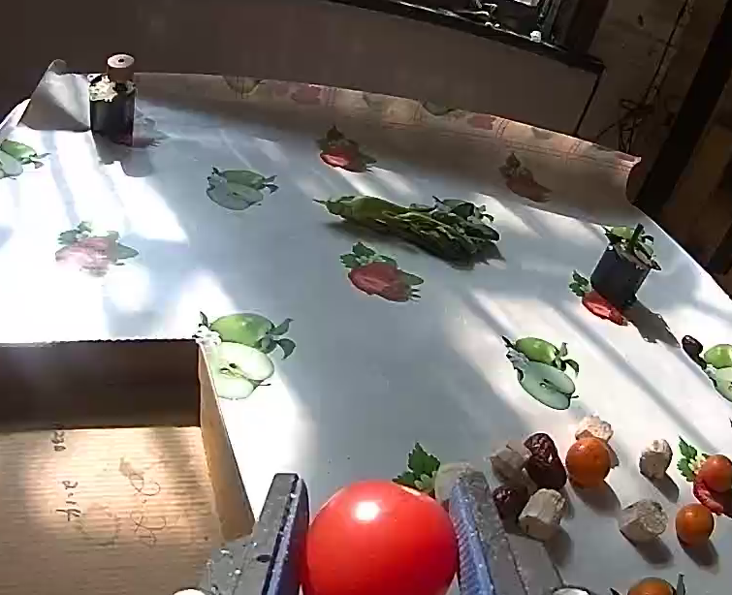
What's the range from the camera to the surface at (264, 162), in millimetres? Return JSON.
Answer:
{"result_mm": 699}
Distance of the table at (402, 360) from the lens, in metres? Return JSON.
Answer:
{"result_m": 0.480}
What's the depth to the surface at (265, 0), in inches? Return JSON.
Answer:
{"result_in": 48.4}
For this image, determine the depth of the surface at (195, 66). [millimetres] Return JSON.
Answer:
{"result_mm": 1285}
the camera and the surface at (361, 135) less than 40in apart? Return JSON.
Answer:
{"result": true}
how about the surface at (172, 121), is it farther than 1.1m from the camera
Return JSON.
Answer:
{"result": false}
